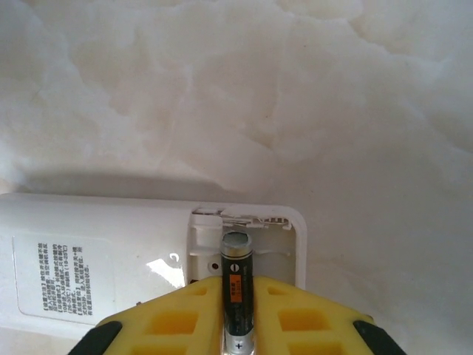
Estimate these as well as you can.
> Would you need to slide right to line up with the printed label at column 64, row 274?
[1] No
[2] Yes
1
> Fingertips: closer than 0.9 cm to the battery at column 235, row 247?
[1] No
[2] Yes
1
